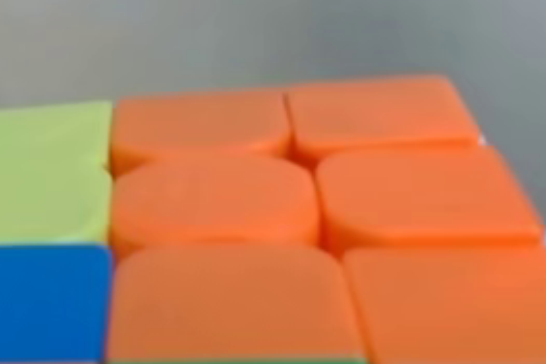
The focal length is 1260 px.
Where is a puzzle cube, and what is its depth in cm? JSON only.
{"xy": [158, 127], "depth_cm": 12.2}
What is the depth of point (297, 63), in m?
0.36
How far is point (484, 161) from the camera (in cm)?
11.3
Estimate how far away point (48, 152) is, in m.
0.12
